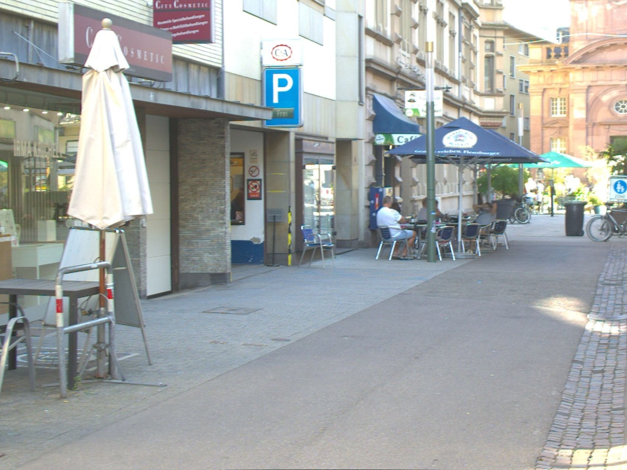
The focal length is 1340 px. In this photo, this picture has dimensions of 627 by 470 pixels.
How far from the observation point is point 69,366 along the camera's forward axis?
1140 centimetres

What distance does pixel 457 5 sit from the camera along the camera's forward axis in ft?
154

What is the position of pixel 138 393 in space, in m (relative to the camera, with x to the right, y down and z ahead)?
(-1.32, 1.19, 10.16)

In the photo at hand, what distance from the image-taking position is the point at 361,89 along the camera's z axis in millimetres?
29640

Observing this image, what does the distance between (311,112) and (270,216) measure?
10.0 feet

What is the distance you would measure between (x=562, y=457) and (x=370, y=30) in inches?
903

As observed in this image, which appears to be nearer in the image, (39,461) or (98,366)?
(39,461)

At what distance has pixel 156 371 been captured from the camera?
11.3 m

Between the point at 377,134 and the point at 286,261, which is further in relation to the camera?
the point at 377,134

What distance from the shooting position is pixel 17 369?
11.2 meters

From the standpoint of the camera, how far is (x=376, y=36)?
107ft

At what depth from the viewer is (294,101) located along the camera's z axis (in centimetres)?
2330

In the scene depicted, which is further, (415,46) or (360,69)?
(415,46)

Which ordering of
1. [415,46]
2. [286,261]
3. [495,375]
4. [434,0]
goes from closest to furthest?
[495,375] < [286,261] < [415,46] < [434,0]

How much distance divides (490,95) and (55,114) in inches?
1729

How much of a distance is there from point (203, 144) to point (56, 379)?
1033 cm

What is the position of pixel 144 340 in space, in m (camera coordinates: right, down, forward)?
(-1.66, 1.03, 13.21)

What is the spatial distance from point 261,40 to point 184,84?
413 centimetres

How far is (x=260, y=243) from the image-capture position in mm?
25720

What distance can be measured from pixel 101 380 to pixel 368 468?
3.66 meters

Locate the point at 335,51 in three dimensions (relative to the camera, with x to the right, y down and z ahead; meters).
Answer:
(0.46, -3.84, 28.32)

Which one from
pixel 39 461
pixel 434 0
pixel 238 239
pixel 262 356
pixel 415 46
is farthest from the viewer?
pixel 434 0

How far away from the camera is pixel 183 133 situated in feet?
68.4
